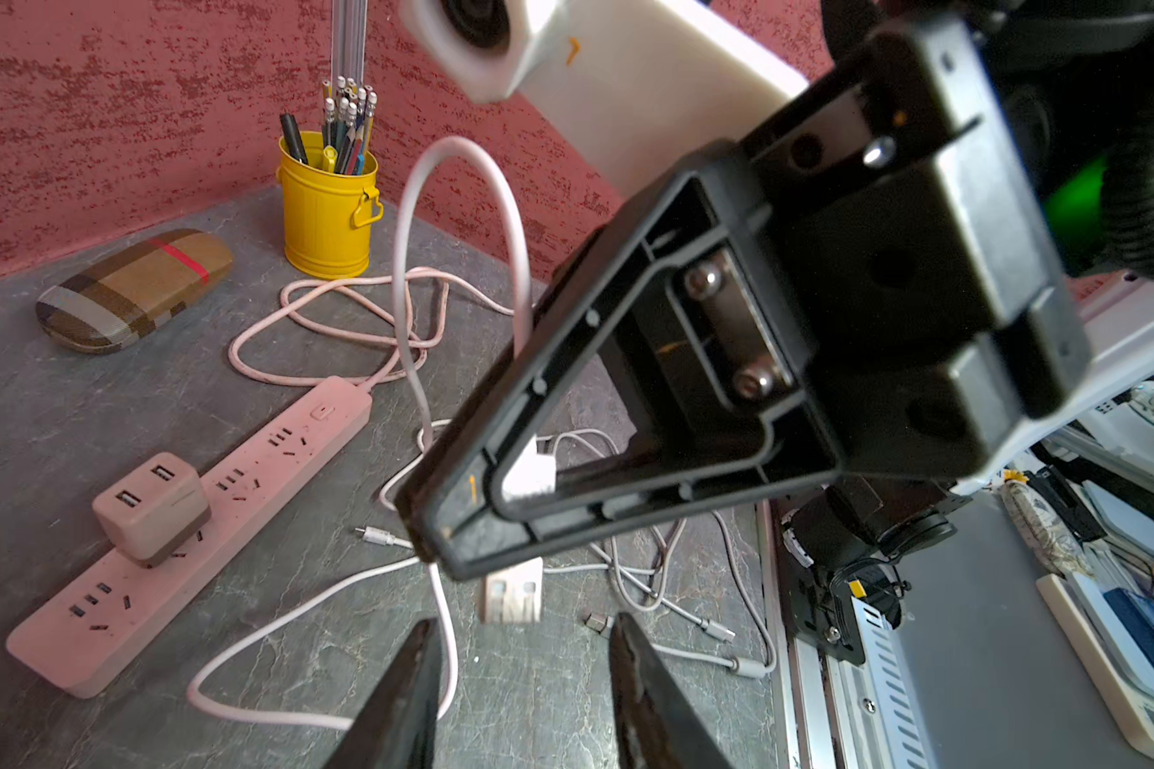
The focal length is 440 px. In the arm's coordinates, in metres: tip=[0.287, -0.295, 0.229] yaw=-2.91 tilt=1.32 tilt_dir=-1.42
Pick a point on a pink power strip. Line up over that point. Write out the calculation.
Pink power strip: at (83, 636)
Where the gripper would land: below the image
Gap right in the image ≈ -0.171 m
Gap up in the image ≈ 0.047 m
Image right, in the arm's axes = (cos(yaw), sin(yaw)) = (cos(-2.91), sin(-2.91)) = (-0.973, -0.230)
Image up, in the arm's axes = (-sin(yaw), cos(yaw)) = (0.230, -0.973)
Move = gap right · image right + gap up · image up = -0.171 · (-0.973, -0.230) + 0.047 · (0.230, -0.973) = (0.177, -0.006) m
Target = tip + move = (0.287, -0.295) + (0.177, -0.006) = (0.464, -0.301) m
Length of the move = √(0.177² + (-0.006)²) = 0.177 m
Lined up already (within 0.02 m)? 0.177 ≥ 0.02, so no
